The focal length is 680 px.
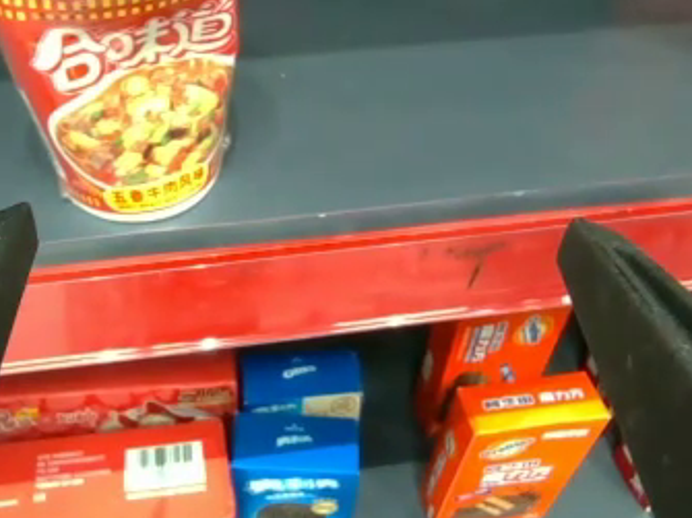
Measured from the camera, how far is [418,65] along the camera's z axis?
0.37m

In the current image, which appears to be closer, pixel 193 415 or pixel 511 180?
pixel 511 180

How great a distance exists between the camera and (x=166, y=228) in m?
0.29

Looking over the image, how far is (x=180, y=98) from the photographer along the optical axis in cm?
26.2

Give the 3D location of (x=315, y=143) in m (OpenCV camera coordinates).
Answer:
(-0.015, -0.055, 0.322)

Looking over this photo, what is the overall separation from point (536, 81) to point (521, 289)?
0.12 metres

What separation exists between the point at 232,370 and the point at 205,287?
26.2cm

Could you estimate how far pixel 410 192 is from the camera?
12.05 inches

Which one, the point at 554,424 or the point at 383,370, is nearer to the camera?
the point at 554,424

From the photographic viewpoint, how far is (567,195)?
1.024 ft

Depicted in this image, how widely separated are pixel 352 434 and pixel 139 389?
17.9cm

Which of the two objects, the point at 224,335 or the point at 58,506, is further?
the point at 58,506

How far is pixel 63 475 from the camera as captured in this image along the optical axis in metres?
0.50

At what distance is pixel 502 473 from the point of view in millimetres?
580

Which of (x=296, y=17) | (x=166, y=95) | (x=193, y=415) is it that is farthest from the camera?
(x=193, y=415)

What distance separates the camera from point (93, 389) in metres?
0.51

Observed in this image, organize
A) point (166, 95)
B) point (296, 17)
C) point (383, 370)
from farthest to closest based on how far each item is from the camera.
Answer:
point (383, 370) > point (296, 17) > point (166, 95)

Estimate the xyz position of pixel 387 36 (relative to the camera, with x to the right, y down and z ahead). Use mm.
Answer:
(22, -126, 392)

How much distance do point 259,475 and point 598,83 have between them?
0.37m

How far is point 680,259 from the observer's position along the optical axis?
332mm

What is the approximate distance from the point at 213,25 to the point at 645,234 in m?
0.21

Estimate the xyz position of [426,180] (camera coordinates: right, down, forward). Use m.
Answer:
(0.035, -0.035, 0.312)

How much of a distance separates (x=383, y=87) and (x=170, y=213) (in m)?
0.13
